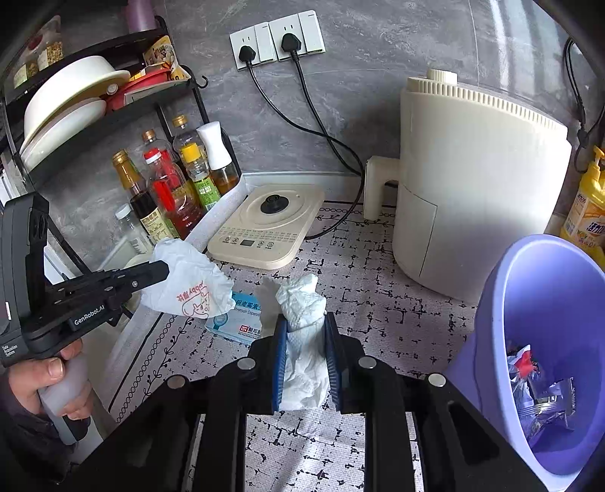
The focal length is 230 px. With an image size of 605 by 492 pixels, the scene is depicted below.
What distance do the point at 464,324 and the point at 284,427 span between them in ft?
0.82

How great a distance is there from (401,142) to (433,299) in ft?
0.67

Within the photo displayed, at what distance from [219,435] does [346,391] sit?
0.04 meters

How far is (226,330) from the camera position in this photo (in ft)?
0.91

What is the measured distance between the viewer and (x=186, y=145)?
390mm

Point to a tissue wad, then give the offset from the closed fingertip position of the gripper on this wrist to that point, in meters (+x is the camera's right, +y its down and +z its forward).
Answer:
(303, 303), offset (-0.001, -0.013, -0.004)

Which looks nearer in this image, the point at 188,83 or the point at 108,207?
the point at 188,83

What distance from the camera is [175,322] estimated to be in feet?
1.07

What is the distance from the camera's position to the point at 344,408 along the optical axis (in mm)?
62

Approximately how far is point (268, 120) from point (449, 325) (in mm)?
477

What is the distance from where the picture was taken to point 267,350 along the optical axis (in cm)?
8.7

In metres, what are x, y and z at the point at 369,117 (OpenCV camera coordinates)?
(0.118, -0.250, 0.342)

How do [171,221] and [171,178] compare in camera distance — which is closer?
[171,178]

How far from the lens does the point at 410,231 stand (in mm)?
253

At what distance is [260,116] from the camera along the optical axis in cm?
40.6

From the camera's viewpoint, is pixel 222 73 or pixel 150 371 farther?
pixel 222 73

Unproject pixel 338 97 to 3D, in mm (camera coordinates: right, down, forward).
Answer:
(63, -284, 333)

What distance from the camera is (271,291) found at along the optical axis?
0.489 ft

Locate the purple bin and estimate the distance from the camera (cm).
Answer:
(492,322), 8.6 cm
